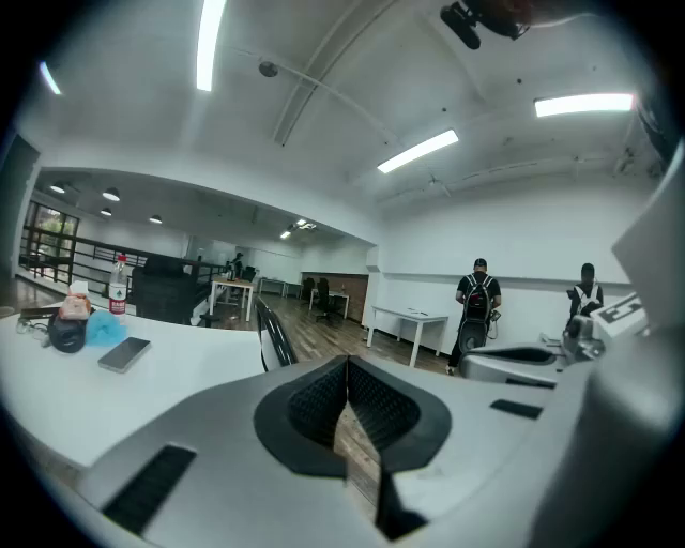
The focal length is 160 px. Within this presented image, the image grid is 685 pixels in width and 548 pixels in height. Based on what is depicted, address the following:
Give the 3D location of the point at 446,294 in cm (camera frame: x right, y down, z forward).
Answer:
(199.0, 36.3, 285.2)

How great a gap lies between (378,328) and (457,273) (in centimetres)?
224.3

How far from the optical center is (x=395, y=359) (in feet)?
7.863

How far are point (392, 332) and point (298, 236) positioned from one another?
5222mm

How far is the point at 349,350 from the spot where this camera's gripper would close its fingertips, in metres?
2.726

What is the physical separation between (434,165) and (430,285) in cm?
234.0

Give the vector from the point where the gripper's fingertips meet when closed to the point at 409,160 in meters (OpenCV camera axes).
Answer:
(0.931, -1.760, 1.862)

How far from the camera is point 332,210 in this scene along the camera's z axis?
335.1 cm

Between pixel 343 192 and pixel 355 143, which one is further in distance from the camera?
pixel 343 192

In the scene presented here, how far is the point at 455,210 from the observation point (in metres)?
2.793

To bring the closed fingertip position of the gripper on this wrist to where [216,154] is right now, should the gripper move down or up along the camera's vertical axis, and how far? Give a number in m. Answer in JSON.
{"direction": "up", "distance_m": 2.206}

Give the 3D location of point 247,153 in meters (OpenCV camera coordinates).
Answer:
(-1.803, -2.281, 2.297)

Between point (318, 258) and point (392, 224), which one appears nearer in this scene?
point (392, 224)

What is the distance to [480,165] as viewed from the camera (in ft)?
6.430

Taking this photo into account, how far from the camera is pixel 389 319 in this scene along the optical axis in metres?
3.723

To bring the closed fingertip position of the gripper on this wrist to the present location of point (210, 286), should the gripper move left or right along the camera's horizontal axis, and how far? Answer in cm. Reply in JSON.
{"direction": "left", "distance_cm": 355.9}

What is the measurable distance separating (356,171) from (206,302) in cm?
482.4

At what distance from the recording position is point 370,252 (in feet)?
14.028

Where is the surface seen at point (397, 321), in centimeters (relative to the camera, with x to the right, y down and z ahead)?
(120.4, 104.2, 353.9)

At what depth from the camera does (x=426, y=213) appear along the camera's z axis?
329.7 centimetres

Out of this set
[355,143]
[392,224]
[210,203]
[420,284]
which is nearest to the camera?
[355,143]

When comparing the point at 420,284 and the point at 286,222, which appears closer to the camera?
the point at 420,284

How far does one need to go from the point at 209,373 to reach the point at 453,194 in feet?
13.723

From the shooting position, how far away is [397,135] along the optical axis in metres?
2.027

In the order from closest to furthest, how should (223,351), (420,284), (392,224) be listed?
(223,351) < (420,284) < (392,224)

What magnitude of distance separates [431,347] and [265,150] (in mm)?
5057

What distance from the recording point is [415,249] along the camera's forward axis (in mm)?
3424
